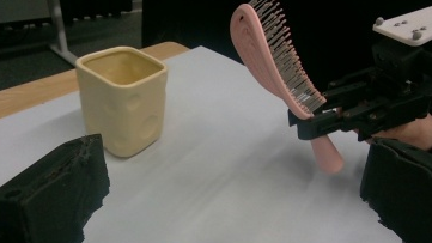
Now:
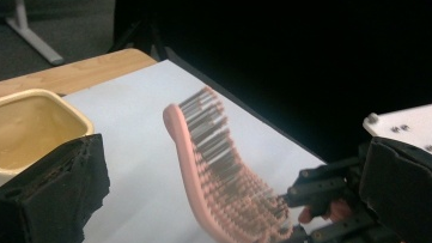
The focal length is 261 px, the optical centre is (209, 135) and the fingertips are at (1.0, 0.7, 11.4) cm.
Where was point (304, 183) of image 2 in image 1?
[333, 89]
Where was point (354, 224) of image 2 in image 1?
[375, 104]
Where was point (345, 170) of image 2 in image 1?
[365, 76]
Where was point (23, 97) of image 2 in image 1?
[113, 52]
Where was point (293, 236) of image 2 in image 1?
[330, 116]
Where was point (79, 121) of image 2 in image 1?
[156, 64]
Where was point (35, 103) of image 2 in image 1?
[121, 58]
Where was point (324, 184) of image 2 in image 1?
[349, 87]
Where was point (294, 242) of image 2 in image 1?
[328, 121]
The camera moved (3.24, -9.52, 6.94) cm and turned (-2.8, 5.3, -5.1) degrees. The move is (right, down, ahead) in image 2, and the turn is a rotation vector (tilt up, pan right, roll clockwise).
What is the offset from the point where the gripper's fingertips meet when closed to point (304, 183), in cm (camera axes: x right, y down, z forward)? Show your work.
Match in image 1: (333, 89)
Lens distortion: small
Without the rotation = (333, 89) rotated by (2.8, -5.3, 5.1) degrees = (309, 88)
Shift in y = 88 − 183 = -95 px
Pixels from centre = 88 − 135 = -47 px
Depth = (focal length × move down − pixels from centre × move ahead) / shift = (261 × (-9.52) − (-47) × 6.94) / (-95) = (-2484.72 − (-326.18)) / (-95) = -2158.54 / (-95) = 22.7 cm
Right of the camera = (x − centre x) × depth / focal length = (304 − 209) × 22.7 / 261 = 8.3 cm
Down from the camera = (y − centre y) × depth / focal length = (183 − 135) × 22.7 / 261 = 4.2 cm
From the fingertips = (right, down, depth) − fingertips = (8.3, 4.2, 22.7) − (1.0, 0.7, 11.4) = (7.3, 3.5, 11.3) cm
Would closing now pinch that exact spot? no
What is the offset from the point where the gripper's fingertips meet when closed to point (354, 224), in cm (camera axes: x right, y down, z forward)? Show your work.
Match in image 1: (375, 104)
Lens distortion: small
Without the rotation = (375, 104) rotated by (2.8, -5.3, 5.1) degrees = (346, 106)
Shift in y = 106 − 224 = -118 px
Pixels from centre = 106 − 135 = -29 px
Depth = (focal length × move down − pixels from centre × move ahead) / shift = (261 × (-9.52) − (-29) × 6.94) / (-118) = (-2484.72 − (-201.26)) / (-118) = -2283.46 / (-118) = 19.4 cm
Right of the camera ≈ 11.0 cm
Down from the camera ≈ 6.6 cm
From the fingertips = (right, down, depth) − fingertips = (11.0, 6.6, 19.4) − (1.0, 0.7, 11.4) = (10.0, 5.9, 8.0) cm
Would closing now pinch that exact spot? no
